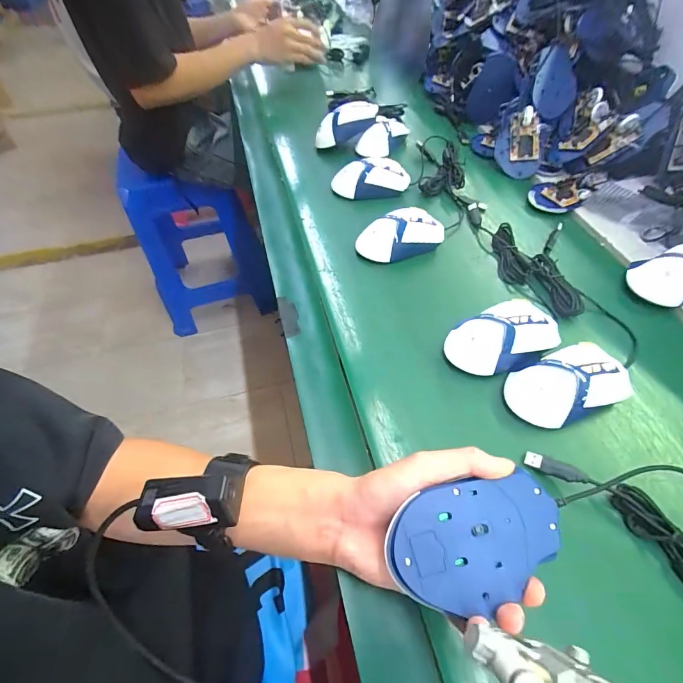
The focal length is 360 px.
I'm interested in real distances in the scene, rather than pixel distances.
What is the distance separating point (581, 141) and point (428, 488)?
2.251 feet

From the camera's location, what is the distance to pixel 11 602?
0.202 m

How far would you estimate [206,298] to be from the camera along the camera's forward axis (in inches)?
55.37

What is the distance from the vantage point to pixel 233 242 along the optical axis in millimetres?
1440

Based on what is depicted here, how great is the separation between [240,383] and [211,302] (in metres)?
0.368

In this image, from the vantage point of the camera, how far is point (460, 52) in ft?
2.791

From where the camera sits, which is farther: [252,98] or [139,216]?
[139,216]

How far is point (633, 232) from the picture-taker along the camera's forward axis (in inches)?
21.36

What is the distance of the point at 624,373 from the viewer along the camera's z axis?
0.363 m

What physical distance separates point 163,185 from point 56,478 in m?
1.061

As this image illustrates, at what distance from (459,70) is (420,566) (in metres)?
1.007

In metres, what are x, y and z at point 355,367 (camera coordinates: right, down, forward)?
(0.016, 0.030, 0.411)

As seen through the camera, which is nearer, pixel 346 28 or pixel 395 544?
pixel 395 544

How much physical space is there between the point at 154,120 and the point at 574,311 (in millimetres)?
1159

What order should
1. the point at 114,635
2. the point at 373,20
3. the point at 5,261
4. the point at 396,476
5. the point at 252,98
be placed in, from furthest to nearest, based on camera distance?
1. the point at 5,261
2. the point at 373,20
3. the point at 252,98
4. the point at 114,635
5. the point at 396,476

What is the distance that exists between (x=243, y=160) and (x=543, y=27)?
76.1cm

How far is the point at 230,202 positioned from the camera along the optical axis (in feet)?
4.121

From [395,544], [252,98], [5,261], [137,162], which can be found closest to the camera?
[395,544]

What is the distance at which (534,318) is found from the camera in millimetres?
388

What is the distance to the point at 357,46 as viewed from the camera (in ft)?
3.987

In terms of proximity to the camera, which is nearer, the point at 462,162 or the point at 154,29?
the point at 462,162

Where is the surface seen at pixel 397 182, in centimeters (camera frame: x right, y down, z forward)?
(9.4, -26.6, 59.6)

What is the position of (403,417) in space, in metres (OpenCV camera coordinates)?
(0.069, 0.086, 0.400)
